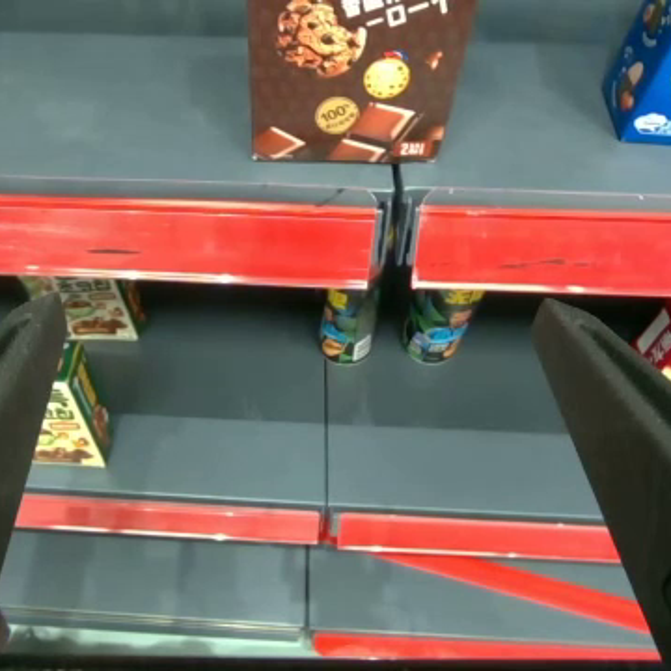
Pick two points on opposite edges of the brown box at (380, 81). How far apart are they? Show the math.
Physical size ≈ 9.5 cm
Endpoints: (250, 81), (457, 81)
Size in pixels = 457 - 250 = 207 px
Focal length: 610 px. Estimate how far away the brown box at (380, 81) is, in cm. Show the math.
Depth = focal length · physical size / size in pixels = 610 · 9.5 / 207 = 28.0 cm
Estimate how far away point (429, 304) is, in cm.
59.5
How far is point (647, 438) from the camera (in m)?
0.087
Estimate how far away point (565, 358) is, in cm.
11.1
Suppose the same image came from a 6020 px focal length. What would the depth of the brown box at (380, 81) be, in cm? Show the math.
Depth = focal length · physical size / size in pixels = 6020 · 9.5 / 207 = 276.3 cm
